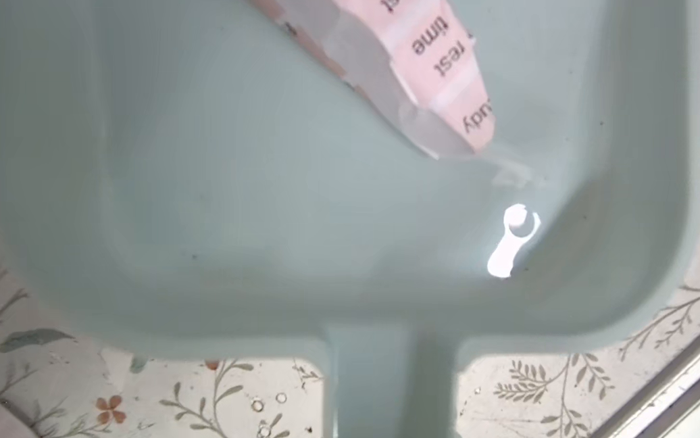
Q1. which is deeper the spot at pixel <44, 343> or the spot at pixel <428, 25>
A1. The spot at pixel <44, 343>

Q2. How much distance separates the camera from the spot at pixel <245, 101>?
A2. ~9.6 cm

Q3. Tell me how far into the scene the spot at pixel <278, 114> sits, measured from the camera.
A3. ~9.7 cm

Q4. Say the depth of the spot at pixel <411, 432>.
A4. ~7.2 cm

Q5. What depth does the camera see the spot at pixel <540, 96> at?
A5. ~10.2 cm

